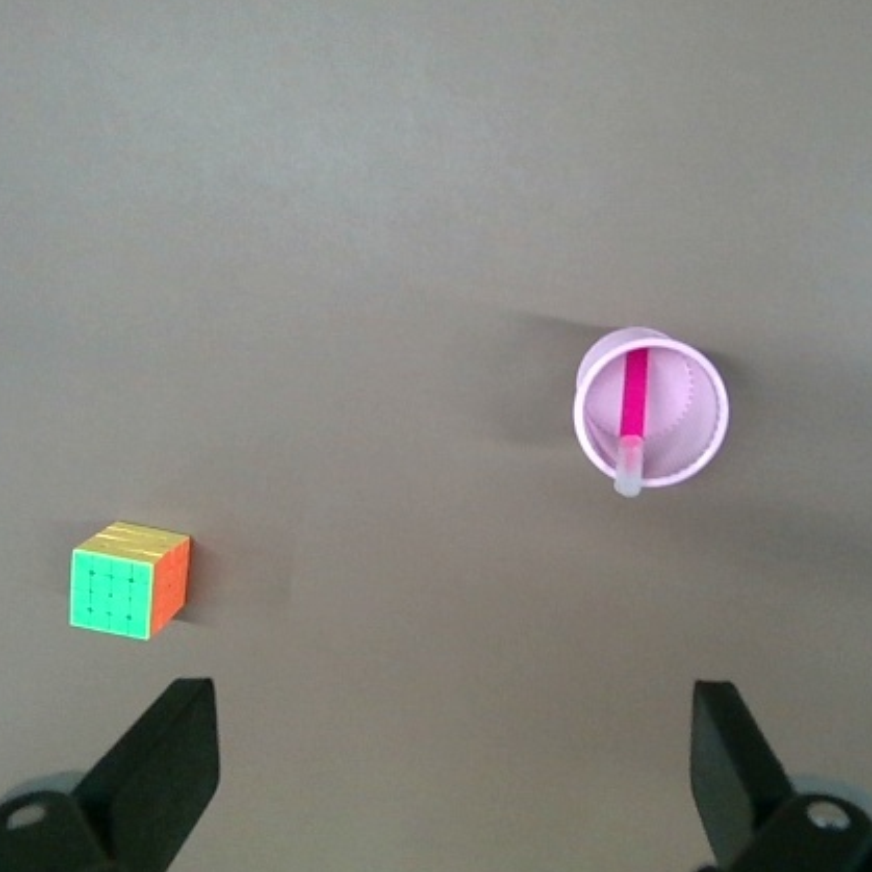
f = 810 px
- Starting a slow upward pan at the bottom of the picture, which would a viewer see before the other: the pink cup or the colour cube at <127, 579>?
- the colour cube
- Of the colour cube at <127, 579> or the pink cup, which one would someone be wrong to call the one on the right in this photo?
- the colour cube
- Would the left-right distance between the colour cube at <127, 579> and the pink cup start shrinking if the colour cube at <127, 579> rolled toward the right of the picture?
- yes
